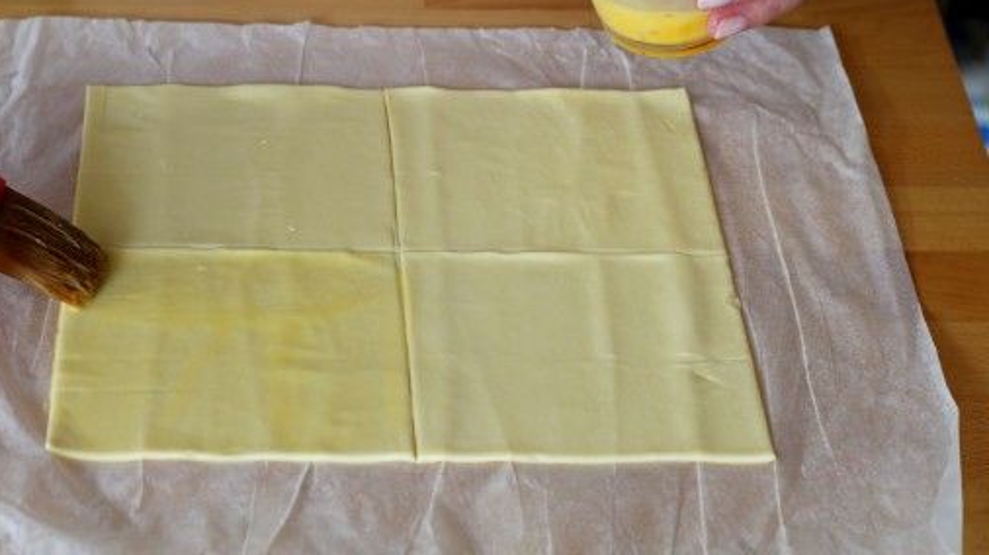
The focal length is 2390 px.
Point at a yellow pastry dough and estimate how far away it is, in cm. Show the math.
Pixel: (401, 280)
Edge pixels: (67, 309), (735, 298)
Size in pixels = √((735 - 67)² + (309 - 298)²) = 668 px
Physical size ≈ 28.5 cm
Distance from the camera = focal length × physical size / size in pixels = 2390 × 28.5 / 668 = 102.0 cm
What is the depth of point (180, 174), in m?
1.065
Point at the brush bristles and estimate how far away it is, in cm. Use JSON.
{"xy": [43, 251], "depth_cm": 98.0}
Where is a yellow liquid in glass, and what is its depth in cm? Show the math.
Pixel: (655, 28)
Edge pixels: (597, 10), (714, 42)
Size in pixels = √((714 - 597)² + (42 - 10)²) = 121 px
Physical size ≈ 5.1 cm
Distance from the camera = focal length × physical size / size in pixels = 2390 × 5.1 / 121 = 100.7 cm
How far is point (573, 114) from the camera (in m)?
1.103
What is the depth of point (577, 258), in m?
1.031
